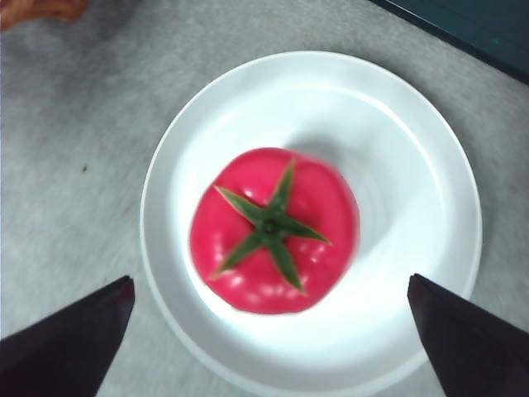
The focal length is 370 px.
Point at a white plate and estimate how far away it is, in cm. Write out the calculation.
Pixel: (336, 107)
Opposite edges: (141, 224), (480, 224)
Span in pixels = 480 - 141 = 339 px
Physical span: about 18.7 cm
Distance from the camera = focal length * physical span / span in pixels = 370 * 18.7 / 339 = 20.4 cm
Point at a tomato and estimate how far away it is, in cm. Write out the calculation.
Pixel: (274, 237)
Opposite edges: (222, 298), (327, 164)
Span in pixels = sqrt((327 - 222)^2 + (298 - 164)^2) = 170 px
Physical span: about 7.4 cm
Distance from the camera = focal length * physical span / span in pixels = 370 * 7.4 / 170 = 16.1 cm
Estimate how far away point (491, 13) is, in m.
0.19
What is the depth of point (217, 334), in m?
0.23
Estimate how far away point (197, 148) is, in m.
0.23
